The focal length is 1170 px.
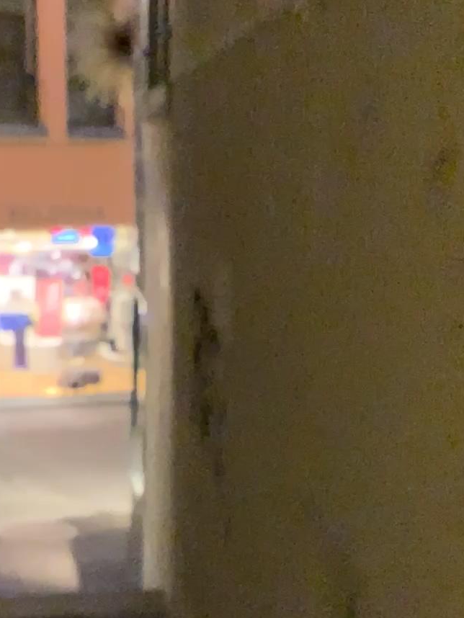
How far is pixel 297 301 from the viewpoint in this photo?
266 centimetres

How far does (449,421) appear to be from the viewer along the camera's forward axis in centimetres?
172

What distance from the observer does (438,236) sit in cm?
177

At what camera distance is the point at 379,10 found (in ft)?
6.63

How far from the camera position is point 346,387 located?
227 centimetres

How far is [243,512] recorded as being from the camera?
134 inches

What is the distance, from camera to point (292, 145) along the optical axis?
8.81 feet

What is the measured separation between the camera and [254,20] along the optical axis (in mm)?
3158
